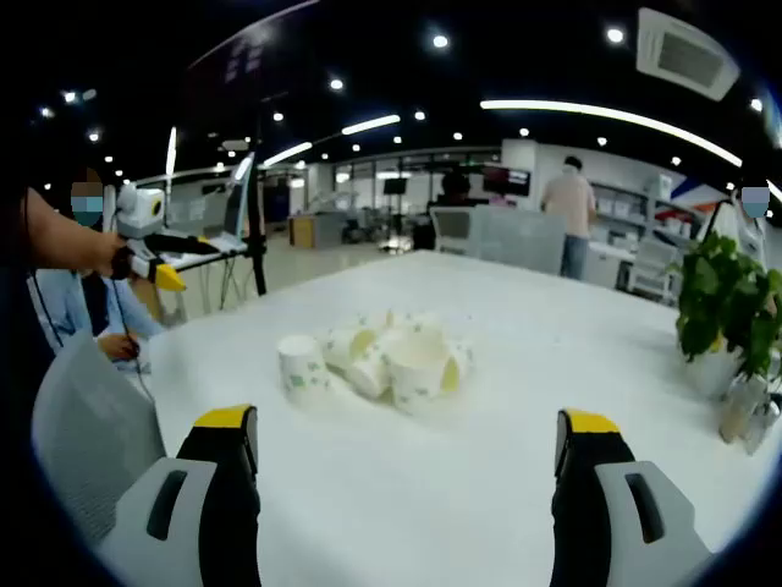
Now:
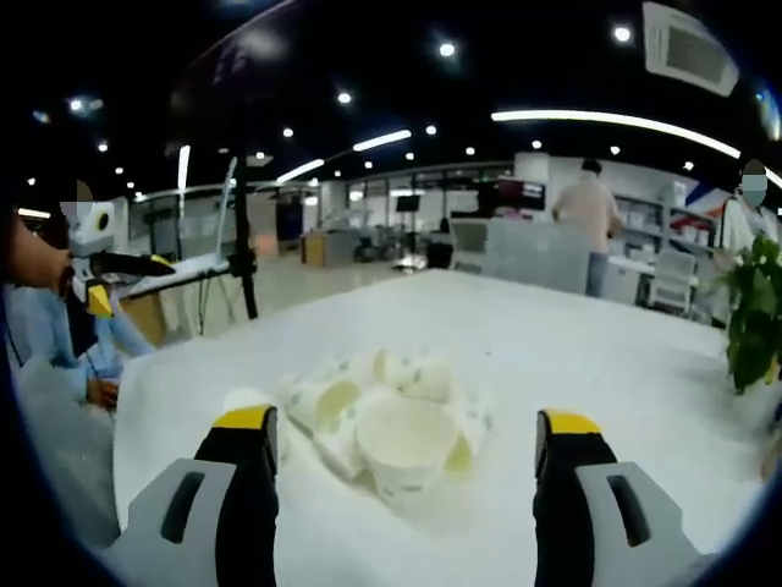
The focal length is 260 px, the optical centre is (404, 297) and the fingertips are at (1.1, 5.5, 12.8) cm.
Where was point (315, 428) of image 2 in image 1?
[351, 361]
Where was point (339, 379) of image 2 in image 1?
[362, 328]
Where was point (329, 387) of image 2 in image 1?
[356, 334]
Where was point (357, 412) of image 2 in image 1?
[380, 347]
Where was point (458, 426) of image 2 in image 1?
[450, 353]
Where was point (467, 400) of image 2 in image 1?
[454, 340]
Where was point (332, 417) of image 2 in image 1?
[362, 352]
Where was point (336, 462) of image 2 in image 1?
[368, 384]
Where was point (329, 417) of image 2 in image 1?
[360, 352]
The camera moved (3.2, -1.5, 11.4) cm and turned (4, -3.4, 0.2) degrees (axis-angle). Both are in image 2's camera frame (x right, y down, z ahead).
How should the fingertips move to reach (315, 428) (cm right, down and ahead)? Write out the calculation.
In image 1: (351, 361)
Lens distortion: too large to triangulate
Estimated depth ≈ 21.0 cm
Right of the camera ≈ -8.2 cm
Down from the camera ≈ 12.3 cm
Offset = (right, down, depth) − fingertips = (-8.2, 12.3, 21.0) − (1.1, 5.5, 12.8) = (-9.3, 6.8, 8.2) cm
Would the fingertips close on that exact spot? no
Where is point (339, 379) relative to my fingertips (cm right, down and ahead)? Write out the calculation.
In image 1: (362, 328)
Lens distortion: too large to triangulate
Estimated depth ≈ 26.4 cm
Right of the camera ≈ -7.0 cm
Down from the camera ≈ 8.9 cm
Offset = (right, down, depth) − fingertips = (-7.0, 8.9, 26.4) − (1.1, 5.5, 12.8) = (-8.1, 3.4, 13.6) cm
Would the fingertips close on that exact spot? no
